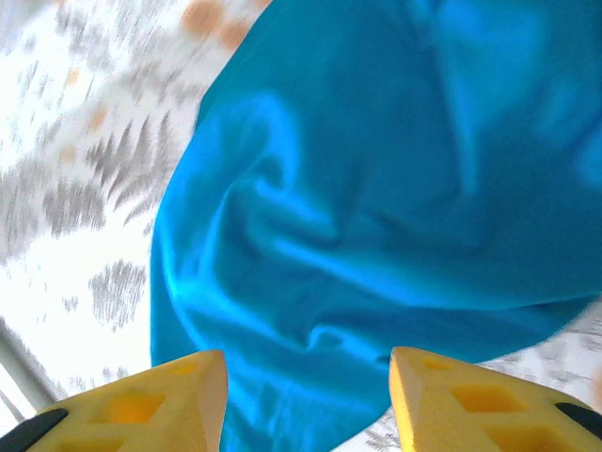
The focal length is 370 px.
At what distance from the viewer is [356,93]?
24.5 centimetres

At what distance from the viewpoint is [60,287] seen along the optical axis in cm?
31.2

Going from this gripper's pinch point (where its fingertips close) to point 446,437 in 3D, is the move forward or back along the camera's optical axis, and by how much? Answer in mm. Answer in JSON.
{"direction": "back", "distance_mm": 34}

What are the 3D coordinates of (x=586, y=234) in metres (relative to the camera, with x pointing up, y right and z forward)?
(-0.005, 0.156, 0.200)

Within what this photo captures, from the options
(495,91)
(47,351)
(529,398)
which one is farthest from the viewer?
(47,351)

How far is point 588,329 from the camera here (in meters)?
0.212

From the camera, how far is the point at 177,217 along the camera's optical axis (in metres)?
0.254

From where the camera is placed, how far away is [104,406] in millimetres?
65

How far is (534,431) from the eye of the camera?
0.191 ft

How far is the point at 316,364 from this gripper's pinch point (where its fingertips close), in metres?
0.150

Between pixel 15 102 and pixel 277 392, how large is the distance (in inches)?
14.83

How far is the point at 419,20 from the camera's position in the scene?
0.801ft

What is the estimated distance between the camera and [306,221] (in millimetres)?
227

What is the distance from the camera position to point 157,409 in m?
0.070

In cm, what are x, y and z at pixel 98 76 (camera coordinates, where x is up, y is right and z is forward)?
(13.9, -19.2, 34.0)

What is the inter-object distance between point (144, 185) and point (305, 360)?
19.4cm

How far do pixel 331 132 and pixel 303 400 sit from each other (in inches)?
6.84

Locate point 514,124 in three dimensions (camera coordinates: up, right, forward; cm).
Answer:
(5.9, 12.4, 21.3)

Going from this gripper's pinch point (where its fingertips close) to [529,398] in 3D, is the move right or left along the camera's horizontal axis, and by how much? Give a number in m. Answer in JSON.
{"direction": "right", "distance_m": 0.039}

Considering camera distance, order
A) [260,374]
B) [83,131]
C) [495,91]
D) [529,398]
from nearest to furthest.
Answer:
[529,398], [495,91], [260,374], [83,131]

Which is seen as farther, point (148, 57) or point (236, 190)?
point (148, 57)

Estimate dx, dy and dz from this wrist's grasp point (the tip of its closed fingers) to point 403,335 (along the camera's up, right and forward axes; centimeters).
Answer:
(-2.9, 5.8, 12.3)

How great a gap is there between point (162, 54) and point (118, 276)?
0.198 metres

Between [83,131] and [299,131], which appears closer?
[299,131]

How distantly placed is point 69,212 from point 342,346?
266mm

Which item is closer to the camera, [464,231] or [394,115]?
[464,231]

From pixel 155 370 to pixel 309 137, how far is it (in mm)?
176
